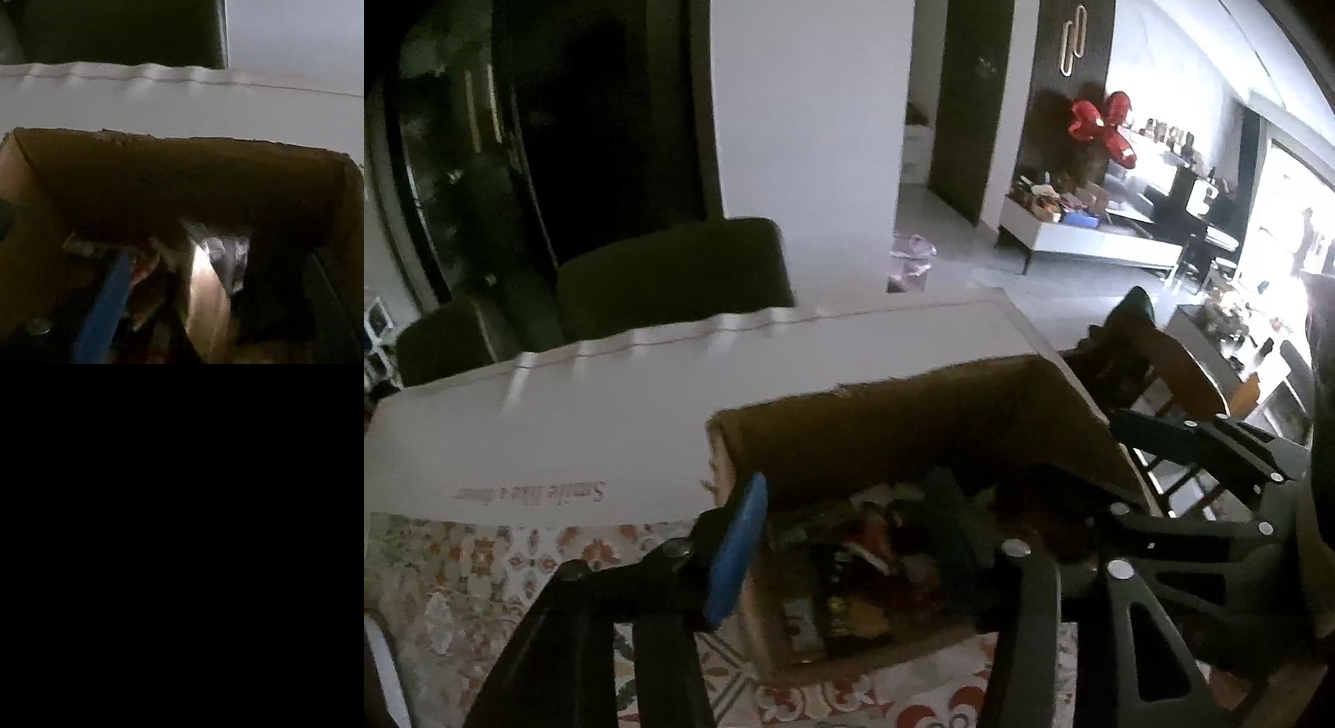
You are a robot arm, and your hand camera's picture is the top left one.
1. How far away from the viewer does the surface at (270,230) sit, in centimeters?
around 25.3 centimeters
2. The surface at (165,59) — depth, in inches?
around 21.5 inches
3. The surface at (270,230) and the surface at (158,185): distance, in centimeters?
around 8.6 centimeters
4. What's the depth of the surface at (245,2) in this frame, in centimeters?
around 114.3 centimeters
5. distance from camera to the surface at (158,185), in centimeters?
around 24.0 centimeters
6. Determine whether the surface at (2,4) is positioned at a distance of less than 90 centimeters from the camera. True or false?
false
